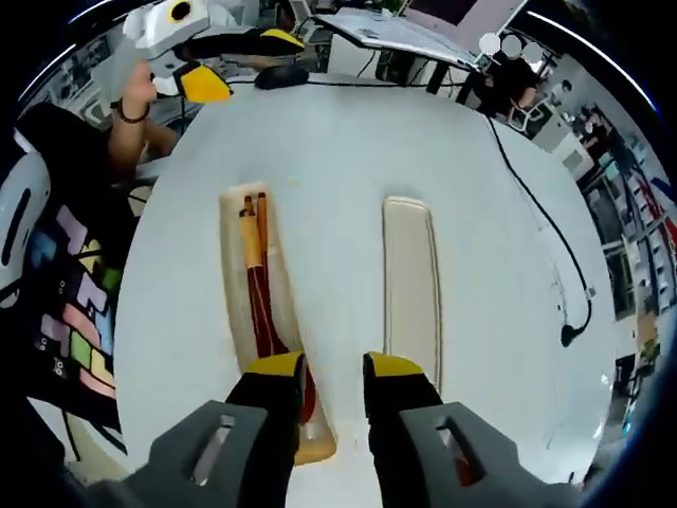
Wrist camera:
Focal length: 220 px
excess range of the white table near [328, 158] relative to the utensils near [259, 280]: 3.1 inches.
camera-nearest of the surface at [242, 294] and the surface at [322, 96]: The surface at [242, 294].
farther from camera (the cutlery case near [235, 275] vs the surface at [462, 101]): The surface at [462, 101].
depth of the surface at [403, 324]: 7.1 inches.
